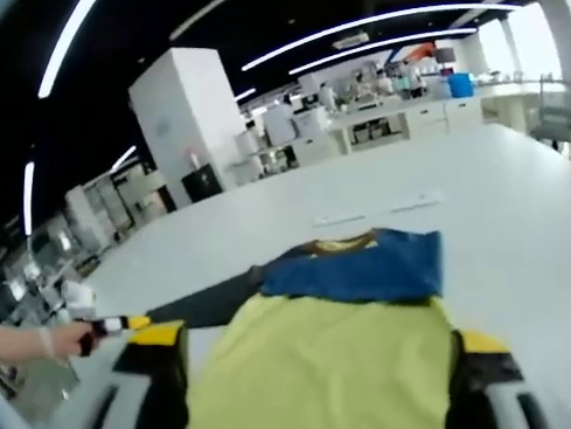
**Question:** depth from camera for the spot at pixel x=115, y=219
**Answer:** Around 517.0cm.

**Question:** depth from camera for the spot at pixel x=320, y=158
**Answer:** Around 249.7cm.

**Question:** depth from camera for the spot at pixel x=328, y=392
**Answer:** Around 21.1cm.

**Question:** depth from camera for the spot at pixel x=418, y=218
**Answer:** Around 43.0cm.

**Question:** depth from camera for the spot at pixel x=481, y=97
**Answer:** Around 162.5cm.

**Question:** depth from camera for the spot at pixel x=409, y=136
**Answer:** Around 212.1cm.

